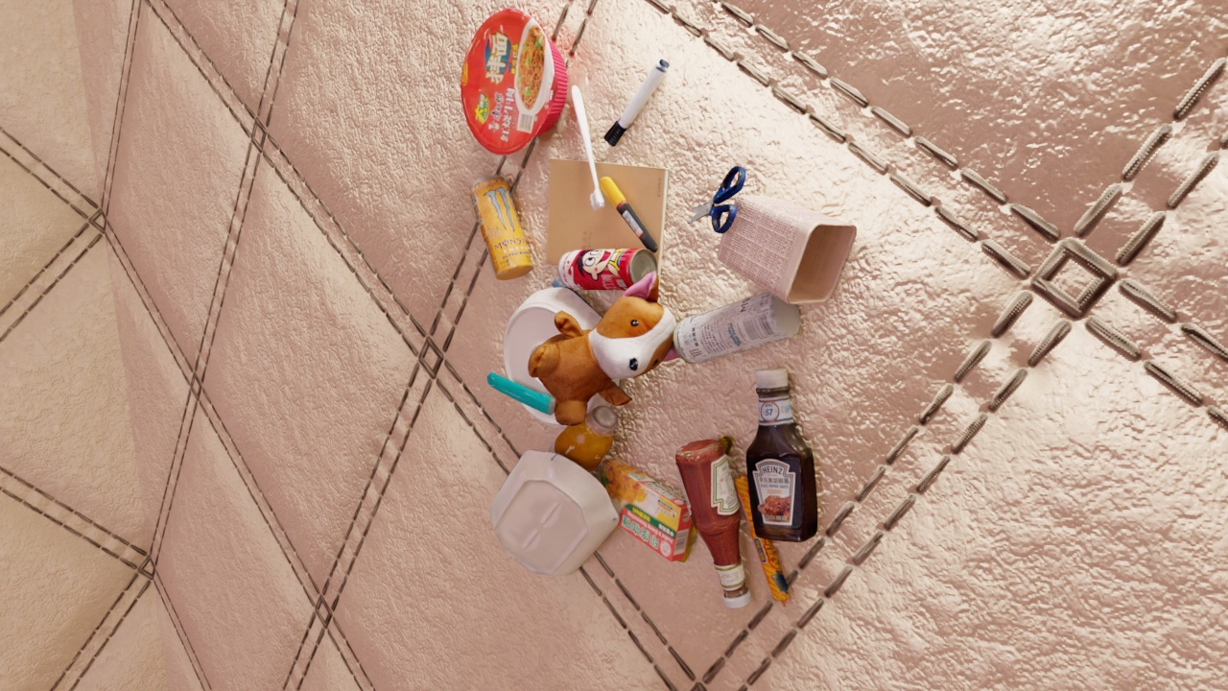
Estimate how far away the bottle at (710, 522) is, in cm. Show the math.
Edges: (697, 440), (736, 609)
Real size across the line of sight ≈ 20.8 cm
Size in the image = √((736 - 697)² + (609 - 440)²) = 173 px
Focal length ≈ 880 px
Depth = focal length × real size / size in the image = 880 × 20.8 / 173 = 105.8 cm
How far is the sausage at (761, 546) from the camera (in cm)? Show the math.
Edges: (738, 475), (785, 602)
Real size across the line of sight ≈ 16.2 cm
Size in the image = √((785 - 738)² + (602 - 475)²) = 135 px
Depth = focal length × real size / size in the image = 880 × 16.2 / 135 = 105.6 cm
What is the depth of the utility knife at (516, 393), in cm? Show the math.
Edges: (487, 378), (554, 407)
Real size across the line of sight ≈ 10.4 cm
Size in the image = √((554 - 487)² + (407 - 378)²) = 73 px
Depth = focal length × real size / size in the image = 880 × 10.4 / 73 = 125.4 cm
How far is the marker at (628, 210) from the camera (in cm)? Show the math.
Edges: (601, 177), (655, 252)
Real size across the line of sight ≈ 11.9 cm
Size in the image = √((655 - 601)² + (252 - 177)²) = 92 px
Depth = focal length × real size / size in the image = 880 × 11.9 / 92 = 113.8 cm
